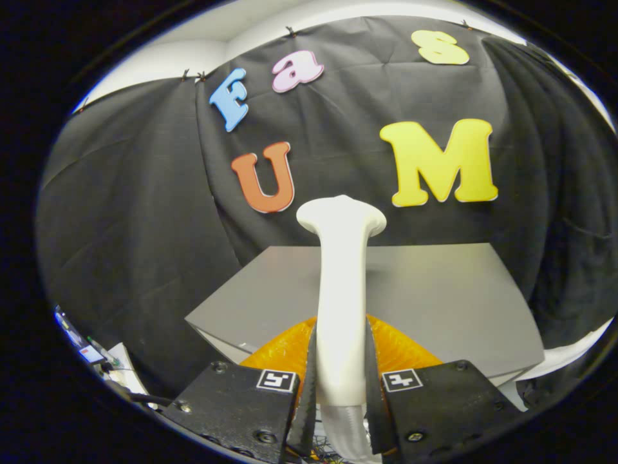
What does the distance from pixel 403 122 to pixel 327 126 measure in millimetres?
253

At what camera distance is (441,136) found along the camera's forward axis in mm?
463

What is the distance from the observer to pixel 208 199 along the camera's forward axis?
856 millimetres

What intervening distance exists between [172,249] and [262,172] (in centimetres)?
50.6

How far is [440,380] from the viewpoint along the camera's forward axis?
47mm

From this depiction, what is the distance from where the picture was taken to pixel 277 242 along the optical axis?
0.896 meters

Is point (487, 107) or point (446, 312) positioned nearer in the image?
point (446, 312)

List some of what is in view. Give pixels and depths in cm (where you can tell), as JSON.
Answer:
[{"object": "grey table", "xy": [455, 290], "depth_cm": 23.5}, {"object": "white plastic garment steamer", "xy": [342, 290]}]

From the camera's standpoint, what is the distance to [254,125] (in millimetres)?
706

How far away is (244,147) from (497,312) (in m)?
0.944

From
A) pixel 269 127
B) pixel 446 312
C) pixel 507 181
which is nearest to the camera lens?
pixel 446 312

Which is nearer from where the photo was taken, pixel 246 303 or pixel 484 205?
pixel 246 303

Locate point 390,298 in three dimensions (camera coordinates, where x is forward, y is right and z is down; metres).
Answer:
(0.266, 0.113, 0.109)

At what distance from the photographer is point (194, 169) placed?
77.6 centimetres

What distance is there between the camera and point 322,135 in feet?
2.082

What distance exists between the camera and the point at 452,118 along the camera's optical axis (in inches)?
16.49

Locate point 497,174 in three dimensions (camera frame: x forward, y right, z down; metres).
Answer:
(0.419, 0.576, -0.217)

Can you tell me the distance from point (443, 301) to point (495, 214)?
1.737ft
